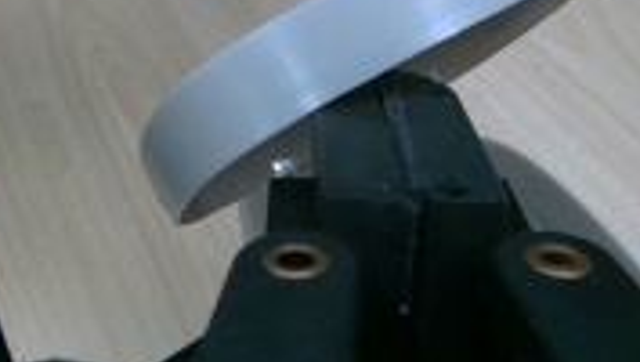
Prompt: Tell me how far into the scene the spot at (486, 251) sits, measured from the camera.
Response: Depth: 7.8 cm.

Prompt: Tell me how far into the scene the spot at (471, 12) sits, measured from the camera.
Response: Depth: 9.7 cm.

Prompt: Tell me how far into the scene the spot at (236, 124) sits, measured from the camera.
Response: Depth: 10.0 cm.

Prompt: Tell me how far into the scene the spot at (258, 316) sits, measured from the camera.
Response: Depth: 6.6 cm.

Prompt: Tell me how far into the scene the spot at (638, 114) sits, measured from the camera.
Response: Depth: 29.6 cm.

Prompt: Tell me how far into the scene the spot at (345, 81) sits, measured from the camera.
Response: Depth: 9.7 cm.

